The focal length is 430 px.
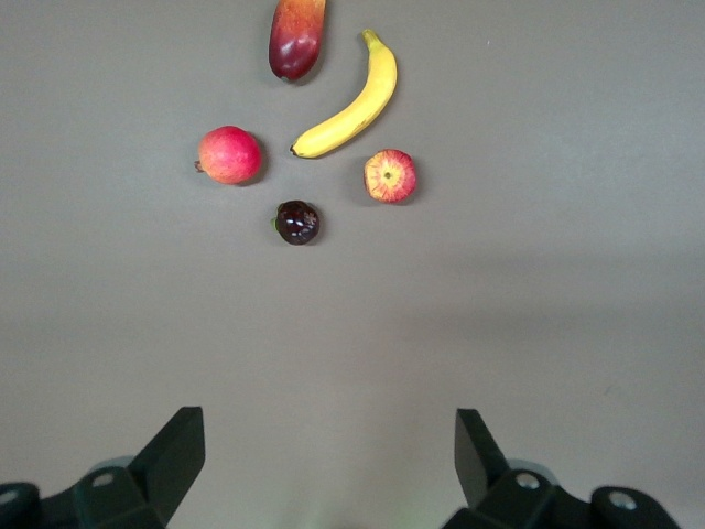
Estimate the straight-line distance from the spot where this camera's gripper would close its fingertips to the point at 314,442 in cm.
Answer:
54.6

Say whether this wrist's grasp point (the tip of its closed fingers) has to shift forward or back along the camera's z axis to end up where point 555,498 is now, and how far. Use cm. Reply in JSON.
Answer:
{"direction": "back", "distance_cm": 6.4}

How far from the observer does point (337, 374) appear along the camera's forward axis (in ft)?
2.12

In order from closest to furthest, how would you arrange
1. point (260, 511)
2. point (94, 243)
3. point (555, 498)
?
point (555, 498) < point (94, 243) < point (260, 511)

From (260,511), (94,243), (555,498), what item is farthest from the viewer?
(260,511)

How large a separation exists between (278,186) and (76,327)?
38.6 cm

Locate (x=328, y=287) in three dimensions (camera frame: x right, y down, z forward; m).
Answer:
(-0.040, 0.026, 0.628)

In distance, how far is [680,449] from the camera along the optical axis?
63.9 centimetres

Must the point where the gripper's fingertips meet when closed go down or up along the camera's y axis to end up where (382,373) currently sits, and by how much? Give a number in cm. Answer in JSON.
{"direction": "down", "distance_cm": 9.4}

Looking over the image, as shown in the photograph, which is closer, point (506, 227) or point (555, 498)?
point (555, 498)

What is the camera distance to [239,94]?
593 millimetres

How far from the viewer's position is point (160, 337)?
65.2 cm

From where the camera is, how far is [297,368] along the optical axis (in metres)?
0.65

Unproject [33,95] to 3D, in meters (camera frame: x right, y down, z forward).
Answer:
(-0.460, -0.248, 0.604)

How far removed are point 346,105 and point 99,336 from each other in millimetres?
511

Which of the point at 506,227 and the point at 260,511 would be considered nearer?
the point at 506,227

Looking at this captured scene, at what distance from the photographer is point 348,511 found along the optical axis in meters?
0.68

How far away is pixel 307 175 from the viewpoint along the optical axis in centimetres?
60.6

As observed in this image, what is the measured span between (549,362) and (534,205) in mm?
231

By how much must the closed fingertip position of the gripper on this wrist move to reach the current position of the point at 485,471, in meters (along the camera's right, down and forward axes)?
(0.045, -0.008, -0.049)

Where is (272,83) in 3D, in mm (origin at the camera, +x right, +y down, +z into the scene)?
(-116, -258, 590)

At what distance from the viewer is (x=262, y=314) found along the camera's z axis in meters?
0.64

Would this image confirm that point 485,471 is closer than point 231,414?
Yes

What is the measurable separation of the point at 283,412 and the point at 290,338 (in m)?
0.12

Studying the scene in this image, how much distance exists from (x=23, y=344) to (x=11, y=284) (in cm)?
9.5

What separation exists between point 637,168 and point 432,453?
509 mm

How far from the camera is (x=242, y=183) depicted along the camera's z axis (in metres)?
0.61
